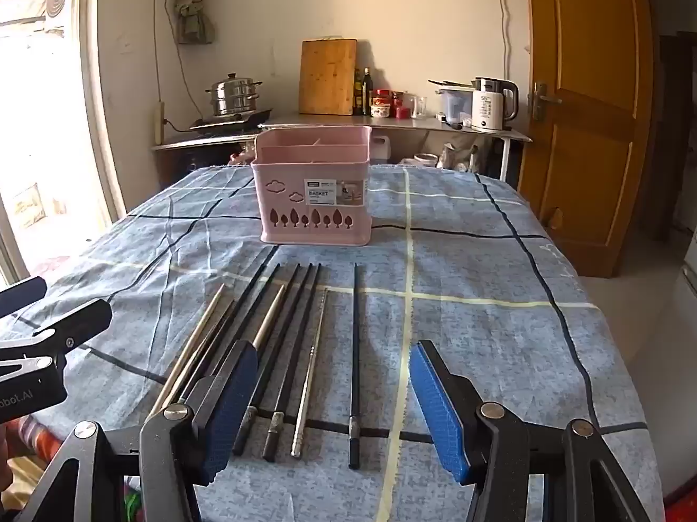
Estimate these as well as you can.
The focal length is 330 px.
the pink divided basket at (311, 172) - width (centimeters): 14
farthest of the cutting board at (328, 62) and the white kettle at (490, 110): cutting board
